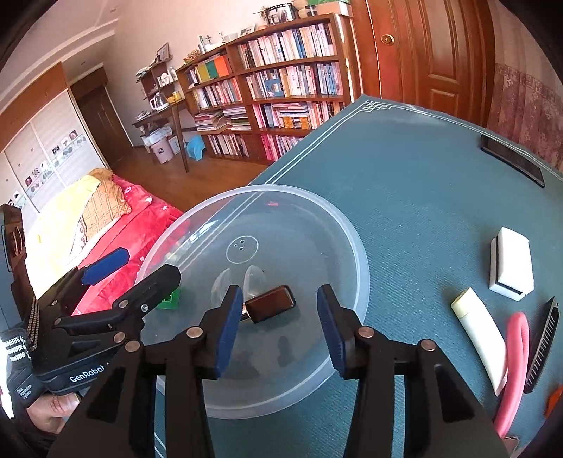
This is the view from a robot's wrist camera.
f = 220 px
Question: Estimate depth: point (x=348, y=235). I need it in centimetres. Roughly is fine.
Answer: 17 centimetres

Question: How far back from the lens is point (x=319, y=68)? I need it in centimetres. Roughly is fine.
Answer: 96 centimetres

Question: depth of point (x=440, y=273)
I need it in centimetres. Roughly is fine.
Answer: 15 centimetres

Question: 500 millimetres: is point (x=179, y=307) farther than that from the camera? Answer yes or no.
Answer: No

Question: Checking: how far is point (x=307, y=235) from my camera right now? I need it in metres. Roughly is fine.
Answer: 0.21 metres

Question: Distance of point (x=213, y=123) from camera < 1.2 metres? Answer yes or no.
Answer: No

